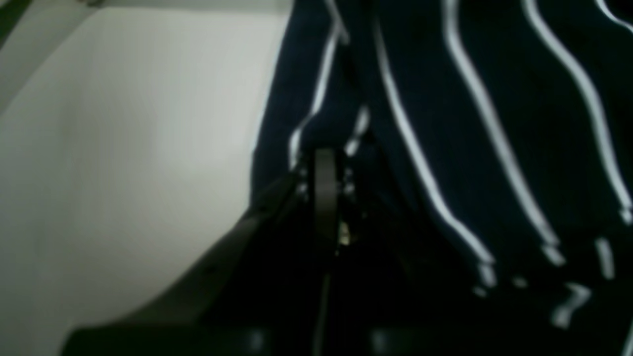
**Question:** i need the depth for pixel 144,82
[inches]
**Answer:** 6.8 in.

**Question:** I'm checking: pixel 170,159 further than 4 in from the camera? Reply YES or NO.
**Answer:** YES.

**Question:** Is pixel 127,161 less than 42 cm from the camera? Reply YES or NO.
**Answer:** YES.

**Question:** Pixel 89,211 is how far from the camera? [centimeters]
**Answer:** 17.8 cm.

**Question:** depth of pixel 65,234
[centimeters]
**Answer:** 18.1 cm.

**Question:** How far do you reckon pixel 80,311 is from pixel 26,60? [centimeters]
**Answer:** 17.9 cm.

